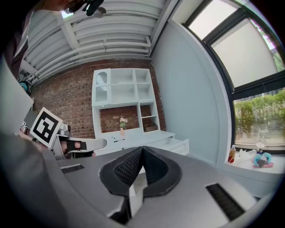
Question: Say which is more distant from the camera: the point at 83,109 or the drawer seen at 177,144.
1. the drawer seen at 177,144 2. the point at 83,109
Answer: 2

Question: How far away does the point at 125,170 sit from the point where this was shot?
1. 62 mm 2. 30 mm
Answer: 1

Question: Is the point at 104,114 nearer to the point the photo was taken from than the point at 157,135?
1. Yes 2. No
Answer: 2

